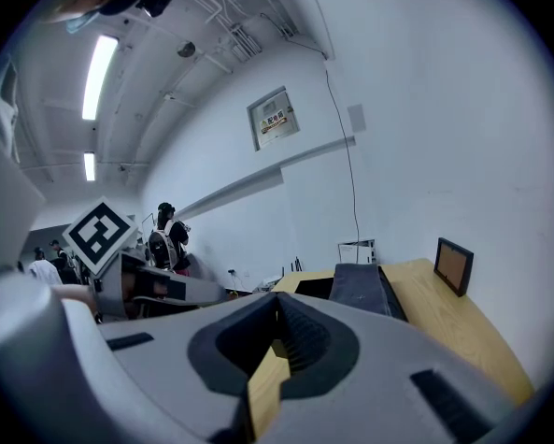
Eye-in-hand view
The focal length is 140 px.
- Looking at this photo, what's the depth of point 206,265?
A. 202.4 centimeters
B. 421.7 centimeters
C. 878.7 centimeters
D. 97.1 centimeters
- A.
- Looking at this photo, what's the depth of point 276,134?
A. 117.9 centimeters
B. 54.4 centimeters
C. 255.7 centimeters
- A.
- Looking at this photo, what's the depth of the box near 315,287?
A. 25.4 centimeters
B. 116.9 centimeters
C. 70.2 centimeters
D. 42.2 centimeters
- D.
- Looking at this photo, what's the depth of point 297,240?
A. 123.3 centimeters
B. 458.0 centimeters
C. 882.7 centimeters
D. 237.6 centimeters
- A.
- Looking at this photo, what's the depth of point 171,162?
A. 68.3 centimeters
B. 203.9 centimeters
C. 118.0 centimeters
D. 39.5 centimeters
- B.
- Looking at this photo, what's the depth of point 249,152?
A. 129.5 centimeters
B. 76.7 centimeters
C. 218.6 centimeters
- A.
